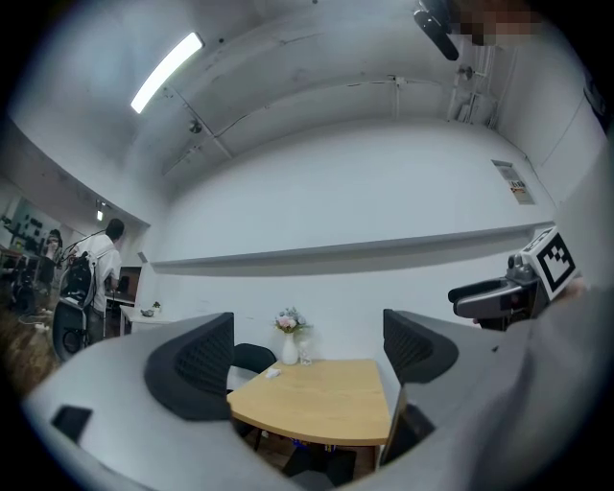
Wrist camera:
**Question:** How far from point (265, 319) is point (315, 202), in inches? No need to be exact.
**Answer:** About 38 in

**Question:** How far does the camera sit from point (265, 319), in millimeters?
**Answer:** About 992 mm

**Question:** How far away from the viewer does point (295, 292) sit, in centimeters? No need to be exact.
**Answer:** About 102 cm

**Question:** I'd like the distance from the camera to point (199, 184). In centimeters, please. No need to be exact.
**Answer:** About 195 cm

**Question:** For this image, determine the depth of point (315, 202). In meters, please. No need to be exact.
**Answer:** About 1.07 m

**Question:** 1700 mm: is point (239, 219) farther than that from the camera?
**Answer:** No

